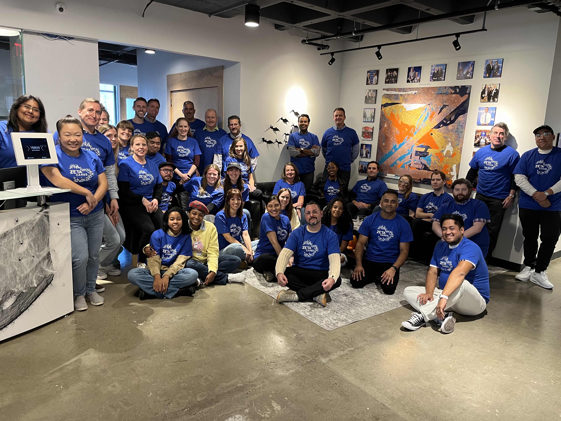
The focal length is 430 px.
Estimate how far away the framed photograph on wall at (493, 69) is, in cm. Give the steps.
Edges: (484, 68), (502, 68)
Physical span ≈ 23.3 cm
Span in pixels = 502 - 484 = 18 px
Distance from the camera = focal length * physical span / span in pixels = 430 * 23.3 / 18 = 556.6 cm
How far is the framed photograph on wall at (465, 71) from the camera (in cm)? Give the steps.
Edges: (465, 61), (465, 79)
Physical span ≈ 24.6 cm
Span in pixels = 79 - 61 = 18 px
Distance from the camera = focal length * physical span / span in pixels = 430 * 24.6 / 18 = 587.7 cm
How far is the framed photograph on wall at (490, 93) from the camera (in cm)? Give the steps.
Edges: (480, 92), (499, 92)
Physical span ≈ 23.8 cm
Span in pixels = 499 - 480 = 19 px
Distance from the camera = focal length * physical span / span in pixels = 430 * 23.8 / 19 = 538.6 cm
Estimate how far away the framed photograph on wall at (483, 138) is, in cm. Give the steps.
Edges: (473, 142), (490, 142)
Physical span ≈ 22.4 cm
Span in pixels = 490 - 473 = 17 px
Distance from the camera = focal length * physical span / span in pixels = 430 * 22.4 / 17 = 566.6 cm
